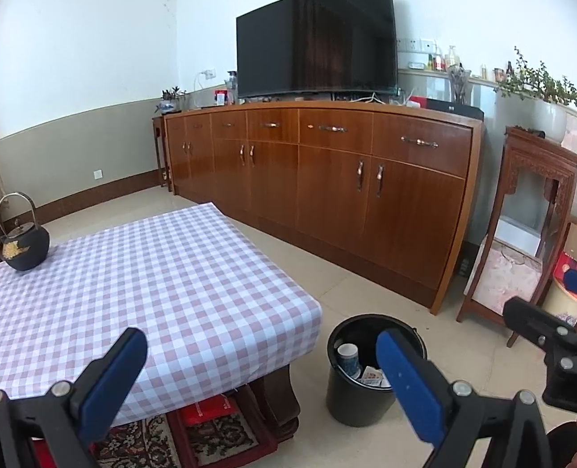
The real-world distance between pixel <51, 207> and pixel <209, 104> is approximately 1845 mm.
In camera coordinates, the low table at <111, 296> has a depth of 380 mm.
The z-distance from the camera to the black kettle at <24, 247> is 407 mm.
Pixel <313, 65> is at a depth of 1308 mm.
The image puts pixel <437, 167> at a depth of 838 mm.
